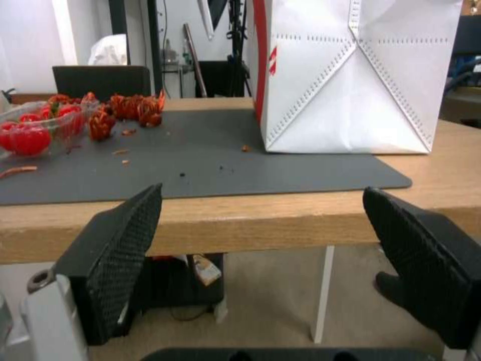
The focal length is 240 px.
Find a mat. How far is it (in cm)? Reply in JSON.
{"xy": [200, 160], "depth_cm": 27.2}
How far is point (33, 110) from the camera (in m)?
0.38
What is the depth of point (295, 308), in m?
1.17
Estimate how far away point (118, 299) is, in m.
0.08
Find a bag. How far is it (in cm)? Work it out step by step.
Position in the image: (350, 74)
Edge pixels: (265, 76), (446, 76)
Size in the image = 446 - 265 = 181 px
Physical size: about 20.1 cm
Distance from the camera = focal length * physical size / size in the image = 240 * 20.1 / 181 = 26.7 cm
